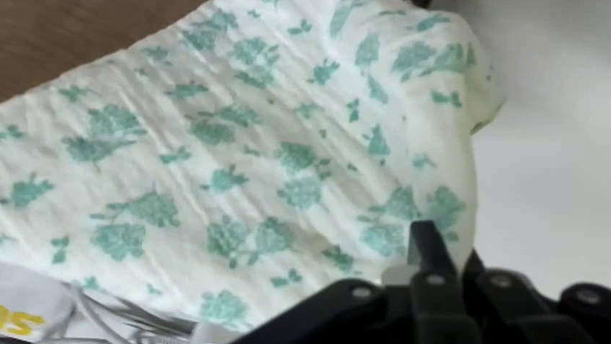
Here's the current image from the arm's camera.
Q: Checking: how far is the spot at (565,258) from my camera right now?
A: It's about 48.0 centimeters away.
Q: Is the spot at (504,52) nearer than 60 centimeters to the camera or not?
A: Yes.
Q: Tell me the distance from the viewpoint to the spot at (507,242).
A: 47.1 centimeters, roughly.
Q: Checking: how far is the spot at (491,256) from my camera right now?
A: Roughly 47.8 centimeters from the viewpoint.
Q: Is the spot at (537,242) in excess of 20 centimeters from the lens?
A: Yes.
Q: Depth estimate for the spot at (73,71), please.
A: Maybe 21.8 centimeters.
